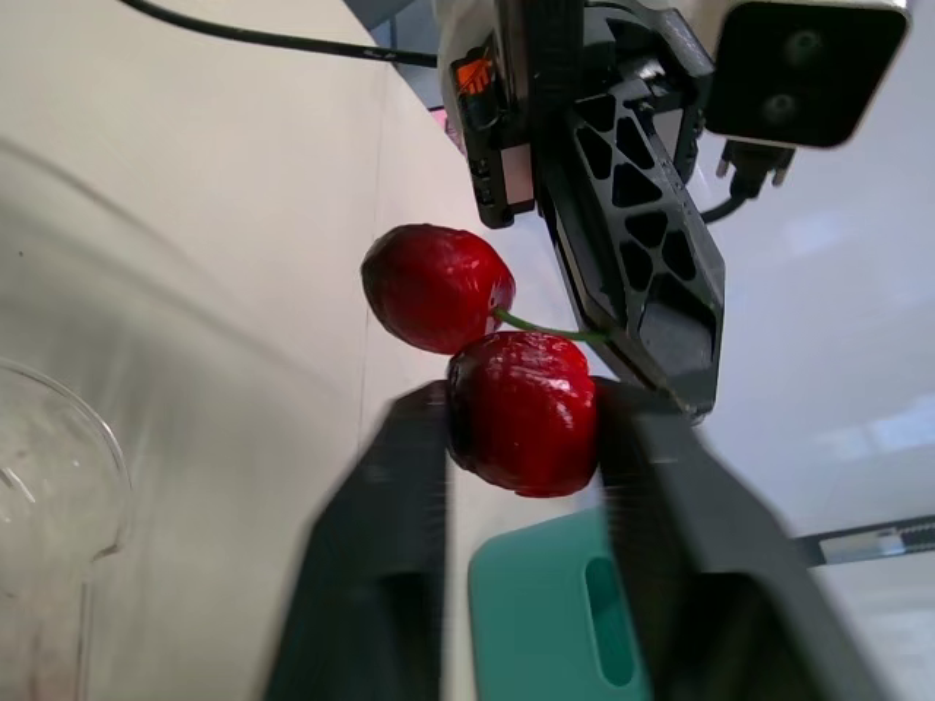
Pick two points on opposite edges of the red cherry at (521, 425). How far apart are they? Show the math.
True size ≈ 2.7 cm
Opposite edges: (521, 332), (521, 494)
Apparent size = 494 - 332 = 162 px
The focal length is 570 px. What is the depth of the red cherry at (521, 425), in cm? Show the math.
Distance = focal length × true size / apparent size = 570 × 2.7 / 162 = 9.5 cm
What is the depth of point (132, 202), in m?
0.282
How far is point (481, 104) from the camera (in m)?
0.132
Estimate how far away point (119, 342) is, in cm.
25.2
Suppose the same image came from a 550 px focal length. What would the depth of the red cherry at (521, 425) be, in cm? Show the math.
Distance = focal length × true size / apparent size = 550 × 2.7 / 162 = 9.2 cm
